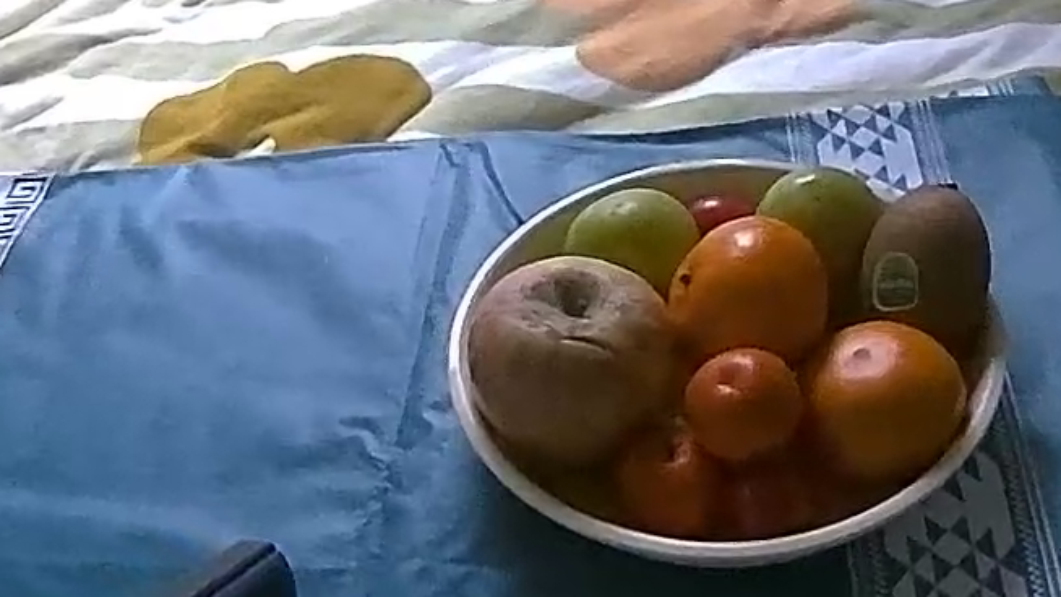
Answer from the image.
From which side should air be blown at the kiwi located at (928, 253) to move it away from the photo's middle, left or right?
left
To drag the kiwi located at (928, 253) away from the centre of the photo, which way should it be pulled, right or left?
right
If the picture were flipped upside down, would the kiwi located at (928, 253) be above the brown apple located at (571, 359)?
no
